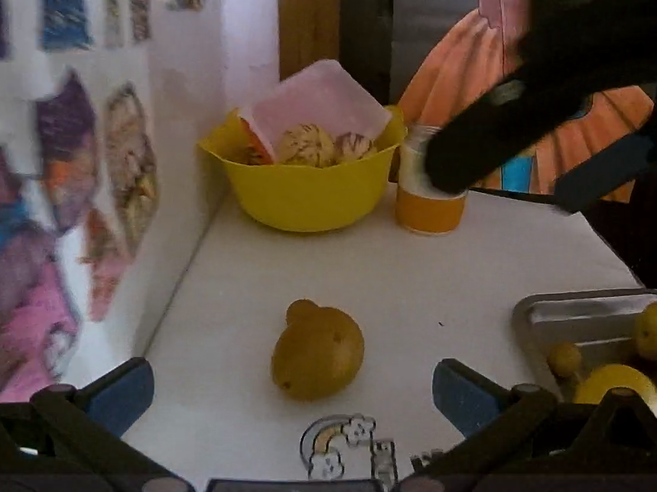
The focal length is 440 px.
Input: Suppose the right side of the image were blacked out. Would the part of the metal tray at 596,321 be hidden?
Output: yes
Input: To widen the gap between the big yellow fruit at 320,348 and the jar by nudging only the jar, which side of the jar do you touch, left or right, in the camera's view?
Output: left
